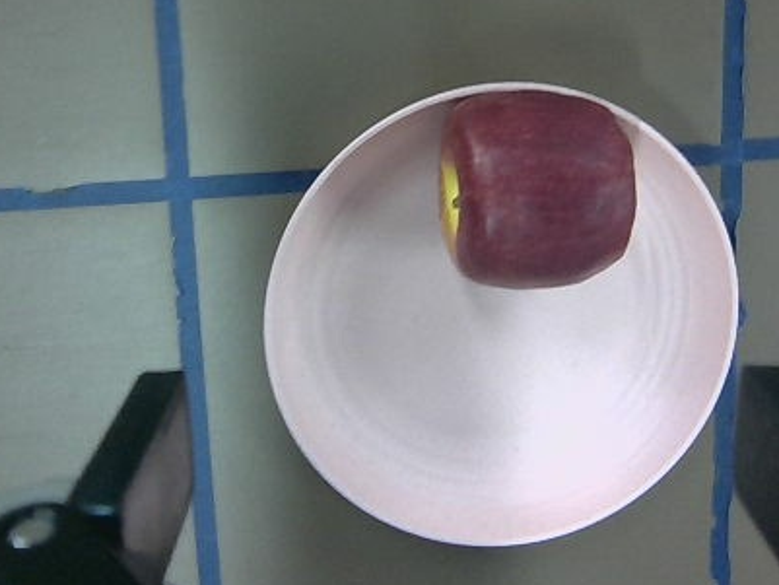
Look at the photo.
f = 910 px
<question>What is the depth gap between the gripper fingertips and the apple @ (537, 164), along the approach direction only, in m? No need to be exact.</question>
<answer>0.17</answer>
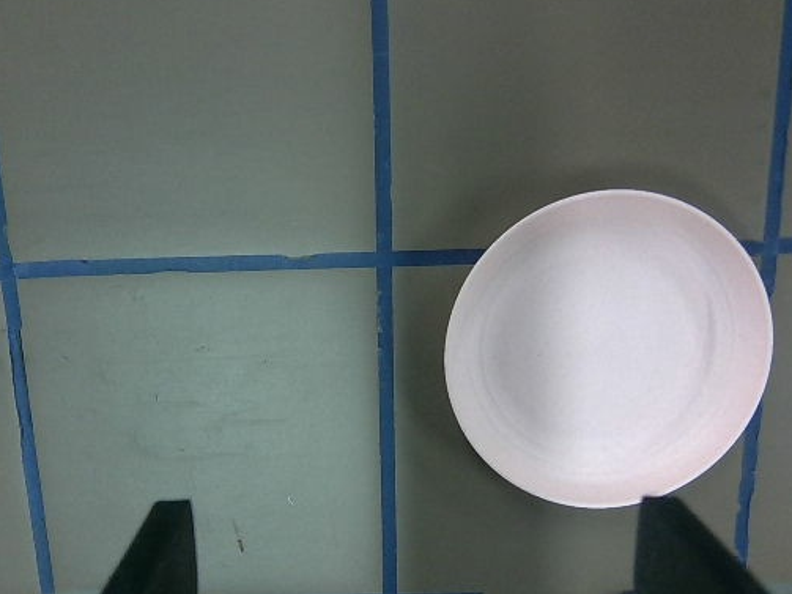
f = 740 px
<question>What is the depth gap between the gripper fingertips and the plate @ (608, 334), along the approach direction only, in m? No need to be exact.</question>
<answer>0.31</answer>
